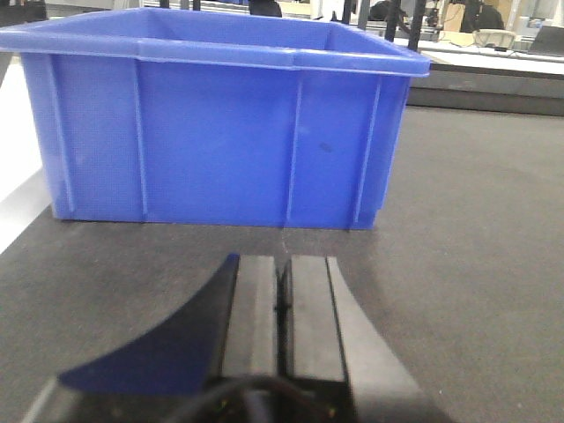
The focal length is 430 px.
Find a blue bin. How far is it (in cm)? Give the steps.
Pixel: (181, 116)
Edge pixels: (33, 111), (399, 123)
Size in the image = √((399 − 33)² + (123 − 111)²) = 366 px
Physical size ≈ 31.6 cm
Distance from the camera = focal length × physical size / size in the image = 430 × 31.6 / 366 = 37.1 cm
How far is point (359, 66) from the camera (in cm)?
36.2
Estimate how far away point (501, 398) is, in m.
0.26
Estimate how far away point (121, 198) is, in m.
0.41
